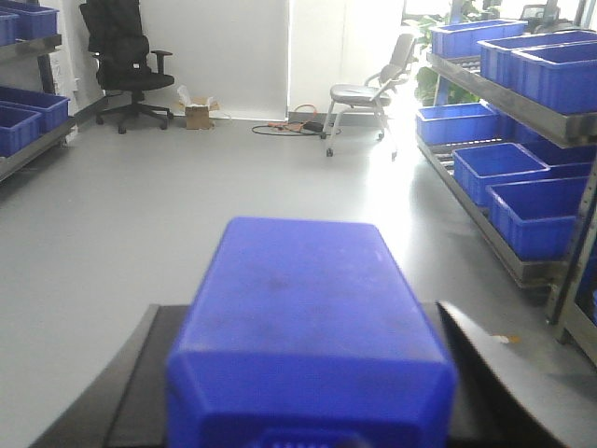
- Could you estimate how far the point at (x=169, y=328) is from the camera?
- 0.3ft
- Depth of the point at (x=17, y=146) from the viewer?
- 8.4ft
- Give me the range from the camera to the point at (x=337, y=38).
- 11.8ft
- need distance the point at (x=84, y=187) to the point at (x=337, y=38)
- 7.1ft
- The point at (x=84, y=187) or the point at (x=41, y=77), farther from camera?
- the point at (x=41, y=77)
- What's farther from the viewpoint: the point at (x=441, y=285) or the point at (x=467, y=416)?
- the point at (x=441, y=285)
